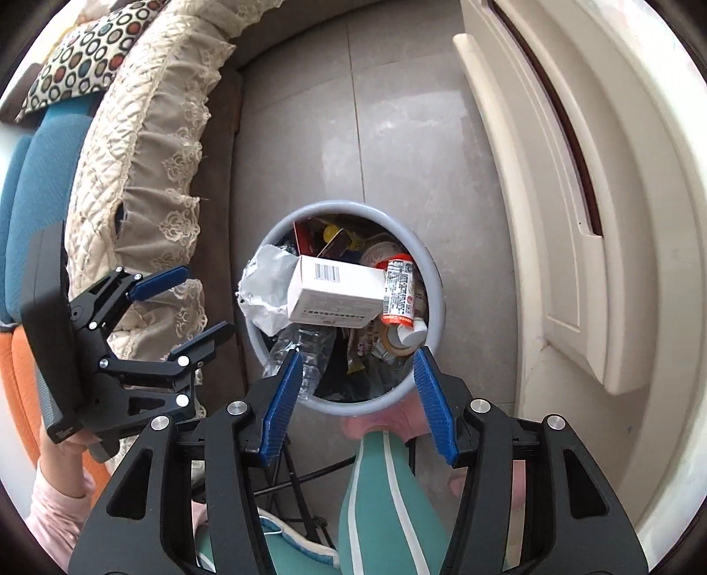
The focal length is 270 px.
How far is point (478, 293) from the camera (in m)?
0.454
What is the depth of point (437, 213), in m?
0.477
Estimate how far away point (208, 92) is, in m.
0.430
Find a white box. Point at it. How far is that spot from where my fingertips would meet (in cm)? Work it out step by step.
Where the fingertips would meet: at (359, 363), depth ≈ 12.9 cm
White box: at (327, 292), depth ≈ 24.6 cm
Ahead = object depth - fingertip depth = 24.6 - 12.9 = 11.7 cm
Right of the fingertips ≈ -2.8 cm
Down from the fingertips ≈ -3.3 cm
Total distance = sqrt(ahead^2 + right^2 + down^2) = sqrt(11.7^2 + (-2.8)^2 + (-3.3)^2) = 12.5 cm
